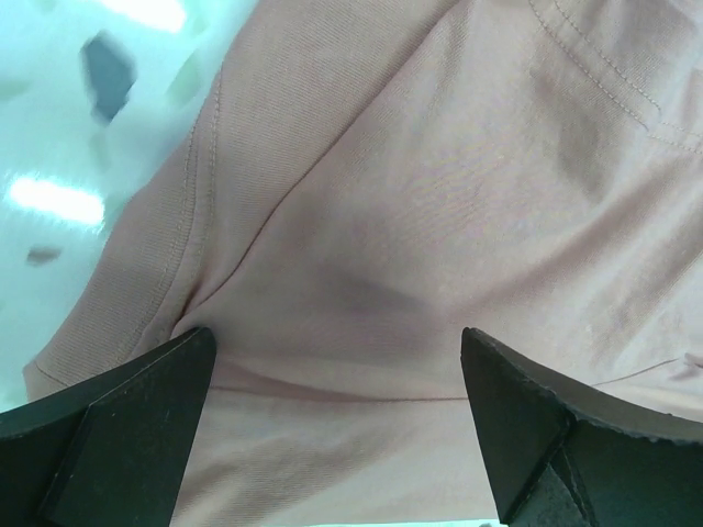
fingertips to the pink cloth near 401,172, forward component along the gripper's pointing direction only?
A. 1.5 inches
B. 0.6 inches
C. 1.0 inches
A. 1.5 inches
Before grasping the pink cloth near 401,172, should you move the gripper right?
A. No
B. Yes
B. Yes
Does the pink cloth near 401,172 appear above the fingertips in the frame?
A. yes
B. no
A. yes
